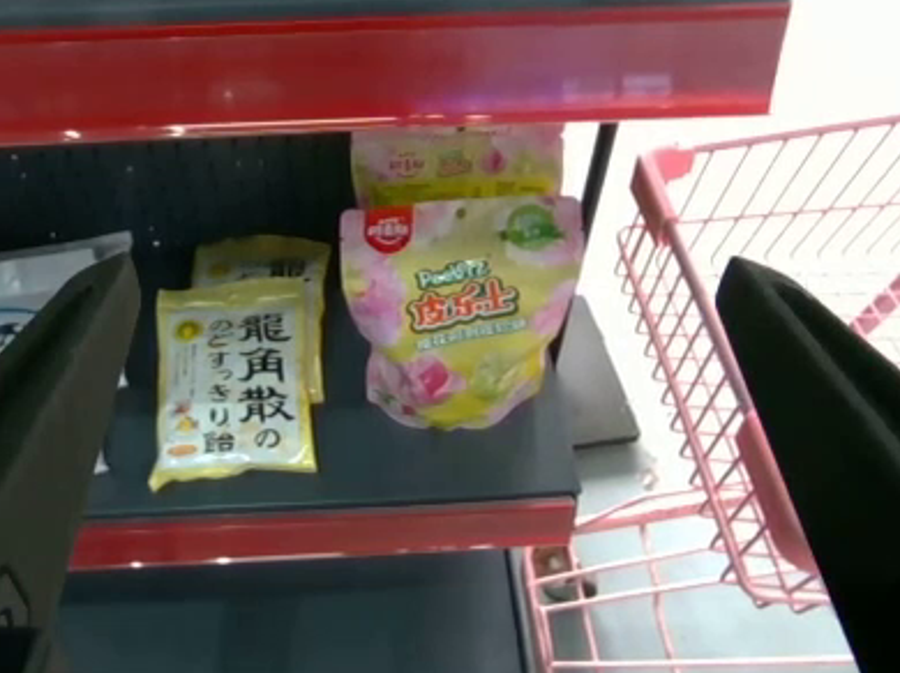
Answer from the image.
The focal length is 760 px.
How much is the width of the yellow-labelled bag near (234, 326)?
around 12.1 centimetres
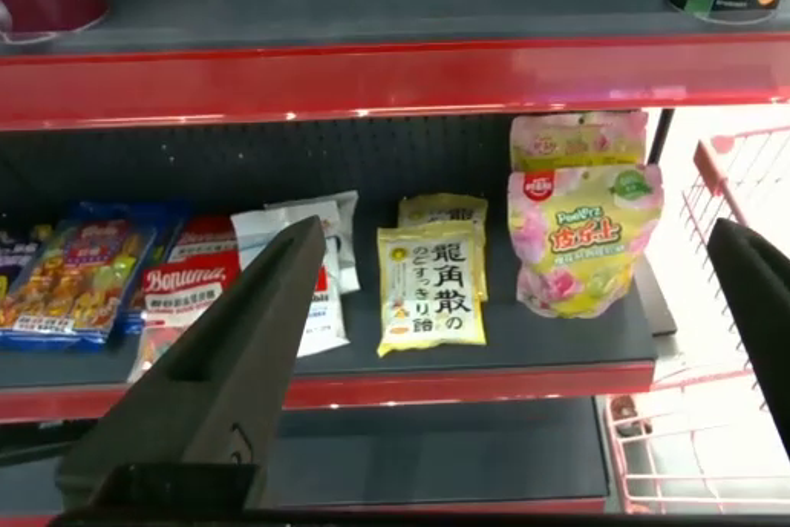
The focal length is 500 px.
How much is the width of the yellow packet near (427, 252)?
around 12.0 centimetres
